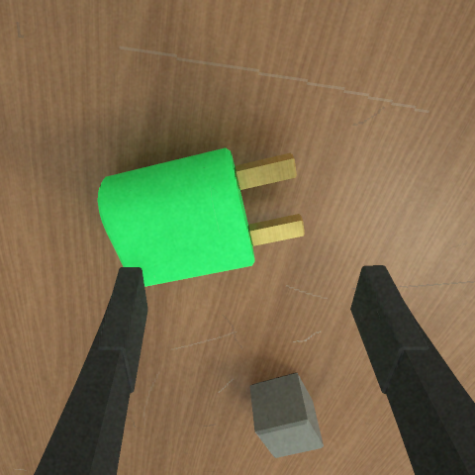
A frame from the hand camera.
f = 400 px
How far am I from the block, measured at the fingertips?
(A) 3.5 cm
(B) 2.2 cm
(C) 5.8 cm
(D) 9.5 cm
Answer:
(D) 9.5 cm
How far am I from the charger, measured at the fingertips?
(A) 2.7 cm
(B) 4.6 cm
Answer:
(A) 2.7 cm
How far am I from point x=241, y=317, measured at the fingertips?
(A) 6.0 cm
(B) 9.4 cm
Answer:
(A) 6.0 cm
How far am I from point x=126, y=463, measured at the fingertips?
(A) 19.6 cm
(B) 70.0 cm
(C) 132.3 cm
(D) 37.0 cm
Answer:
(A) 19.6 cm
